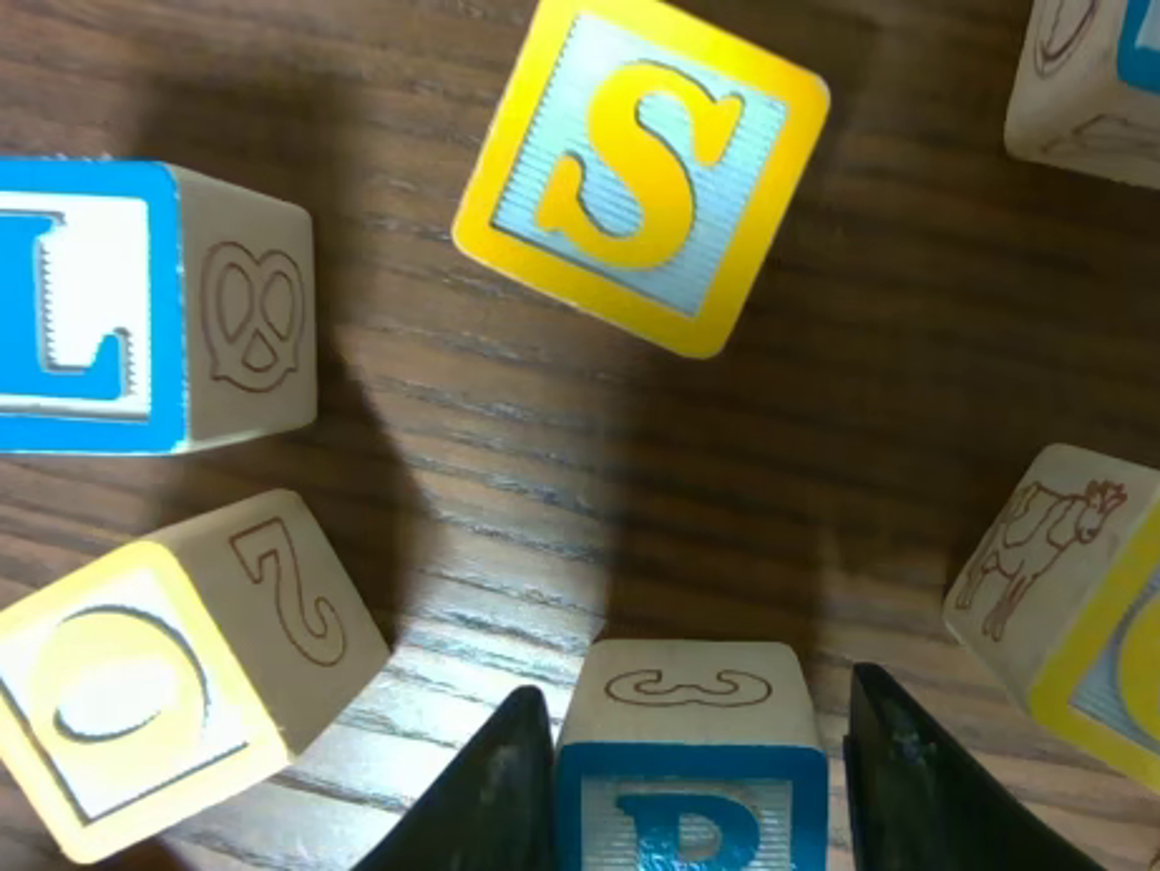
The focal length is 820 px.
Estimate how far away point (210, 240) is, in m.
0.088
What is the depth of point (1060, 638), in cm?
8.5
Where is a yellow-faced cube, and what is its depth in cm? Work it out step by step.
Position in the image: (652, 134)
Edges: (502, 104), (776, 224)
Apparent span = sqrt((776 - 502)^2 + (224 - 104)^2) = 299 px
Physical span: about 2.9 cm
Distance = focal length * physical span / apparent span = 820 * 2.9 / 299 = 8.0 cm
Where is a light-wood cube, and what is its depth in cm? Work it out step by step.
Position in the image: (167, 670)
Edges: (111, 554), (237, 789)
Apparent span = sqrt((237 - 111)^2 + (789 - 554)^2) = 267 px
Physical span: about 2.9 cm
Distance = focal length * physical span / apparent span = 820 * 2.9 / 267 = 8.9 cm
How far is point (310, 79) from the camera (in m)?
0.110
